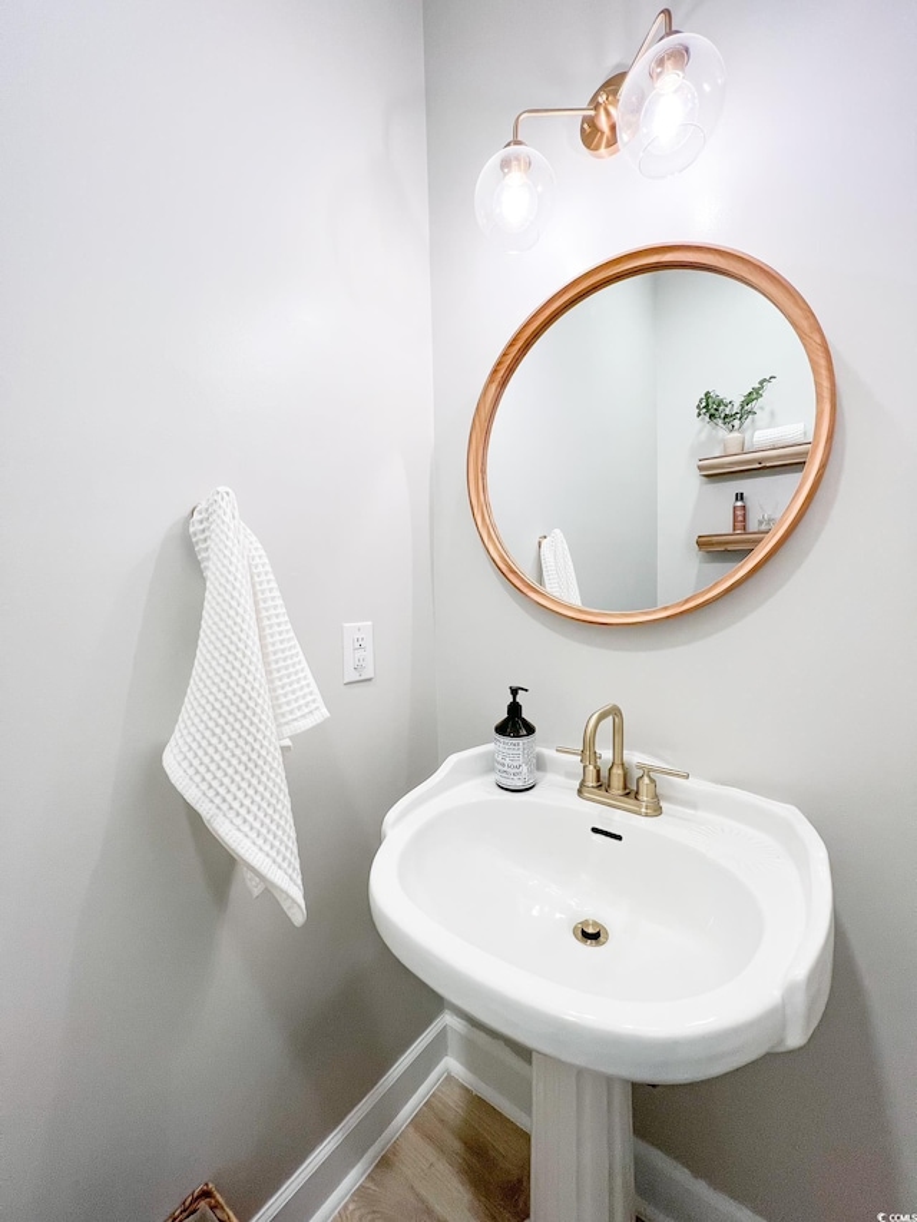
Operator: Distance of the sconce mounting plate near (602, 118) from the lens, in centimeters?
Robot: 82.1
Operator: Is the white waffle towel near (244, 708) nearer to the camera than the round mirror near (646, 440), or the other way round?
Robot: white waffle towel
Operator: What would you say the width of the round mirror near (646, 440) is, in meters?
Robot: 0.619
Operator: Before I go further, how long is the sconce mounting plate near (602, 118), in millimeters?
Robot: 129
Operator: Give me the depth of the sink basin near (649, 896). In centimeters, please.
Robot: 74.2
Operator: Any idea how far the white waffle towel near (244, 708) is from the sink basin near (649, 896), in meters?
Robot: 0.579
